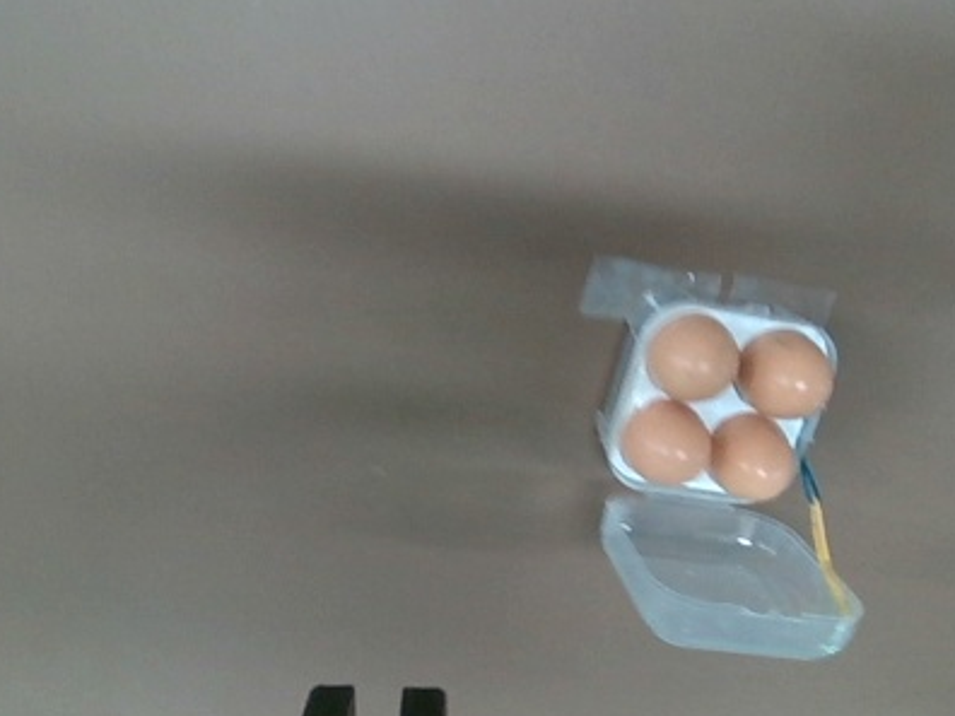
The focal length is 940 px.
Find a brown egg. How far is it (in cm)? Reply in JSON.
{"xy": [666, 442], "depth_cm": 45.3}
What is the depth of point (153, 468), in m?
0.49
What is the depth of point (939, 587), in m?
0.57
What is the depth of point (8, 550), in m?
0.50
